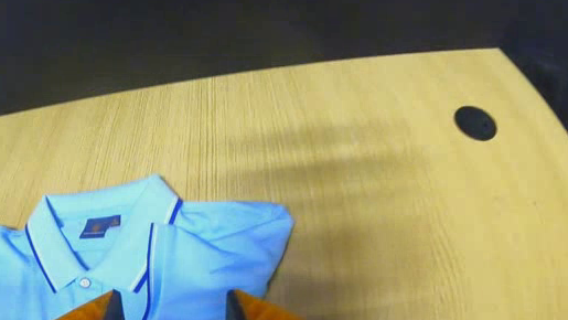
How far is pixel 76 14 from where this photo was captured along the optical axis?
0.30m

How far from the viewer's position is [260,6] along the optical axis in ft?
1.10

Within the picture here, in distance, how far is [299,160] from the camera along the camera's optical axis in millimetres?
339

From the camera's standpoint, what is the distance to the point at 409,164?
0.33 m

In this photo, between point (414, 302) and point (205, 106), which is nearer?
point (414, 302)

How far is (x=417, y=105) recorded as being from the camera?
0.38 meters

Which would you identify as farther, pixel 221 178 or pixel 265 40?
pixel 265 40

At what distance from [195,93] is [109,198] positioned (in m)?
0.18

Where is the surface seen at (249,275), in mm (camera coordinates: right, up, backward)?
(-21, -99, -259)

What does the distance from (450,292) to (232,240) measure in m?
0.19

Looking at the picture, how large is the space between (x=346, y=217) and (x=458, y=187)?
0.384ft

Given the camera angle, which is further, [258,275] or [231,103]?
[231,103]

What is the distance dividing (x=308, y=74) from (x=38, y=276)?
384 millimetres

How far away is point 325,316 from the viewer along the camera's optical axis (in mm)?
243

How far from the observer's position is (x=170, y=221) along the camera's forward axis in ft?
0.94

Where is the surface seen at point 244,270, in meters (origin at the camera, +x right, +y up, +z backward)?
(-0.026, -0.096, -0.261)

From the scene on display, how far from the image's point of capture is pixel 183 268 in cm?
25.8
